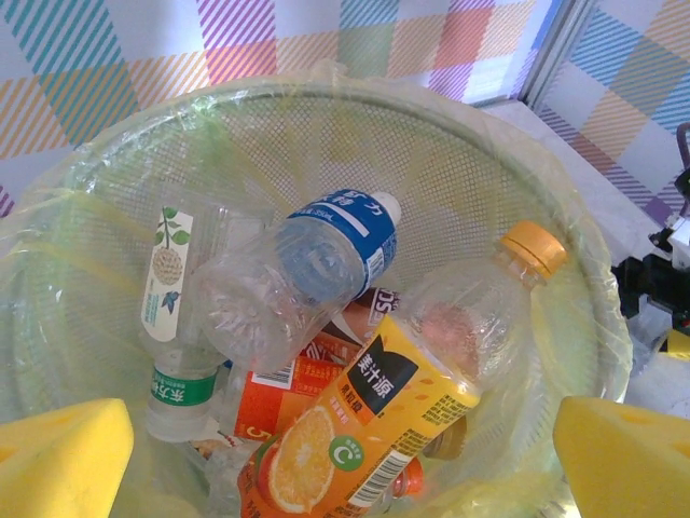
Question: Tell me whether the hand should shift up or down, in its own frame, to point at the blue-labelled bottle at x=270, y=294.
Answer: down

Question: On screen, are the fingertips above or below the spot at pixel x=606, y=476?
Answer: above

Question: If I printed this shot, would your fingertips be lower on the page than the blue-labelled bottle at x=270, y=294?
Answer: yes

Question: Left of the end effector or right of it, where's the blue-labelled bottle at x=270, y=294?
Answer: left

